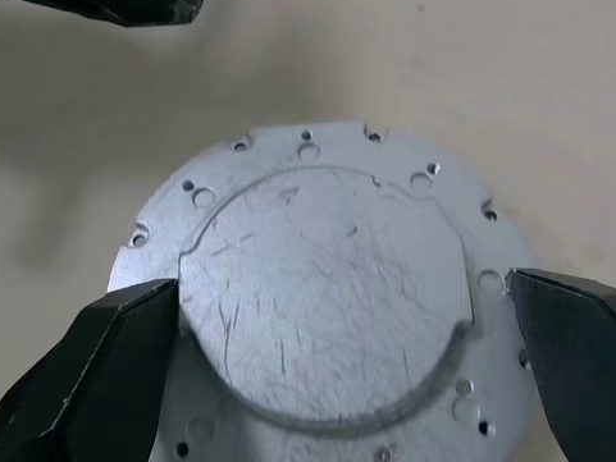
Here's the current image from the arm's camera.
Operator: From the camera's point of view, is the silver-grey round lid at [318, 262] or point [593, 358] farther away?
Robot: silver-grey round lid at [318, 262]
Operator: Of point [163, 15] and point [256, 37], which is a longer way from the camera?
Robot: point [256, 37]
Operator: Which one is less deep in the scene, point [278, 21] or point [461, 173]?
Robot: point [461, 173]
